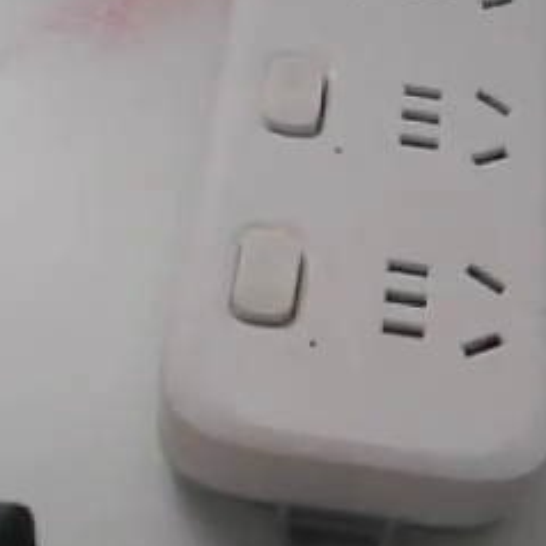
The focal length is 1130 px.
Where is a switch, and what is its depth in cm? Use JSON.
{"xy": [271, 260], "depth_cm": 19.1}
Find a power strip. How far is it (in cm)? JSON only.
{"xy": [363, 356], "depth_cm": 18.5}
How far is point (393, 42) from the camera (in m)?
0.220
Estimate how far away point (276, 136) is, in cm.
20.5
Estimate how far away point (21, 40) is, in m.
0.253
